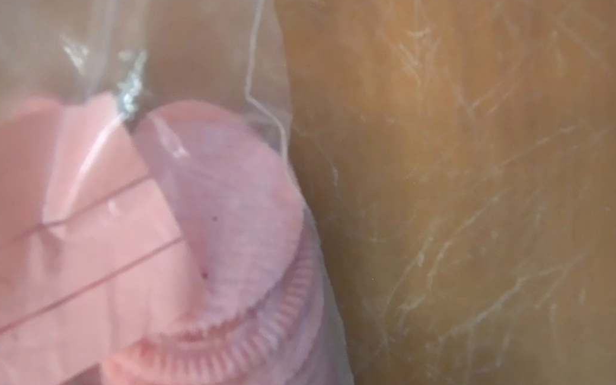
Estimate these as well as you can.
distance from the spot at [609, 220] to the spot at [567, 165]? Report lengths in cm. 1.4cm
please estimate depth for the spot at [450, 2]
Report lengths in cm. 9.8cm
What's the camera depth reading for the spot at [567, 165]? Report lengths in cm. 8.8cm
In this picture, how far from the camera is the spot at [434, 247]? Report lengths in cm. 9.3cm
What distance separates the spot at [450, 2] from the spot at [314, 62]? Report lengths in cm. 3.5cm
